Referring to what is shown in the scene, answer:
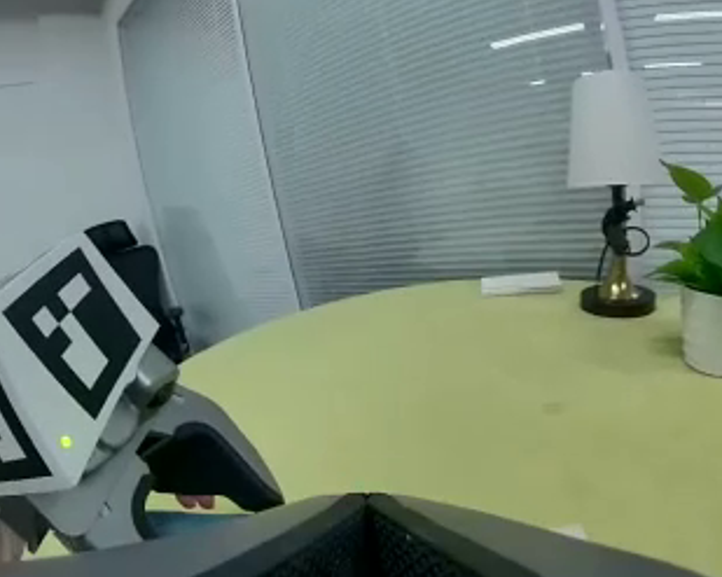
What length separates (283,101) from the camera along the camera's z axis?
1.114 metres

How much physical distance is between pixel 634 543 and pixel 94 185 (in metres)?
2.516

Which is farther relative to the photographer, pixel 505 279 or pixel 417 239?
pixel 417 239

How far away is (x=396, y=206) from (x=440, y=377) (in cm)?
66.6

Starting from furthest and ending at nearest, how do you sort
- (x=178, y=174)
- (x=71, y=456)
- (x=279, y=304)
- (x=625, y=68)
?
(x=178, y=174), (x=279, y=304), (x=625, y=68), (x=71, y=456)

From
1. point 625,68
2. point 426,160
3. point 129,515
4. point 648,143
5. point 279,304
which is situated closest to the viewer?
point 129,515

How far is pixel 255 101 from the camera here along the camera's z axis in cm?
118.4

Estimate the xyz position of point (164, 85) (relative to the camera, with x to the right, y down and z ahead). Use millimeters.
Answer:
(-952, -999, 1485)

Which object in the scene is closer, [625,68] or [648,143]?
[648,143]

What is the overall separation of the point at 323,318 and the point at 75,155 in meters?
2.027

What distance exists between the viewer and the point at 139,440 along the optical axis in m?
0.146

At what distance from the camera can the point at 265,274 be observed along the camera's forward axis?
1434 mm

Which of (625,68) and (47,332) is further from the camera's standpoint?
(625,68)

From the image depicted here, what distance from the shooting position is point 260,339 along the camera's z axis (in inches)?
27.81

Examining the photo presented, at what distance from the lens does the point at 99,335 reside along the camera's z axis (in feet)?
0.404

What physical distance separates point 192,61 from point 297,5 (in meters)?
0.642

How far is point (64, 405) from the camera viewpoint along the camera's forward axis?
9.6 cm

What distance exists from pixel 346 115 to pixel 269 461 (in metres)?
0.960

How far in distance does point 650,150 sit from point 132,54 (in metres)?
2.356

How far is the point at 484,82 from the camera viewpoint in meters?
0.751

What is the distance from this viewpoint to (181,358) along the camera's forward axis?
5.522ft

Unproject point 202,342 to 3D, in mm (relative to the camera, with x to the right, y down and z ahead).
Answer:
(-949, 313, 1993)

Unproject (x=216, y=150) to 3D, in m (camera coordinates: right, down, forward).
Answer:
(-0.608, -0.585, 1.393)
